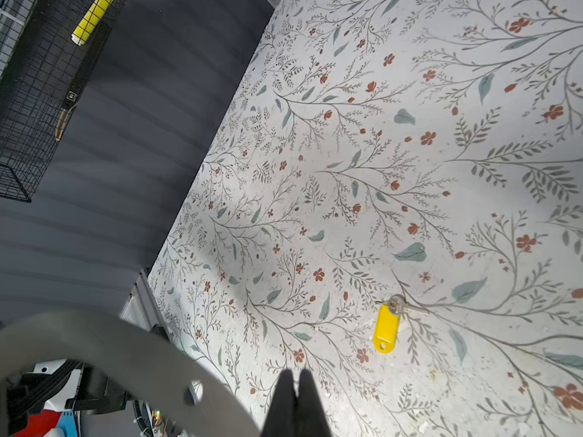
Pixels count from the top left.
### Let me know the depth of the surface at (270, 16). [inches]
The depth is 29.2 in.

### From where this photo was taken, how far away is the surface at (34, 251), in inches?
About 24.7 in from the camera.

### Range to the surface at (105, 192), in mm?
The camera is 665 mm from the surface at (105, 192).

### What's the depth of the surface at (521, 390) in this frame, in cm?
22.0 cm or so.

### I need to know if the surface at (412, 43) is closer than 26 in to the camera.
Yes

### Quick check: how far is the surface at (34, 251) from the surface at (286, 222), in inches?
About 22.2 in, straight-line.

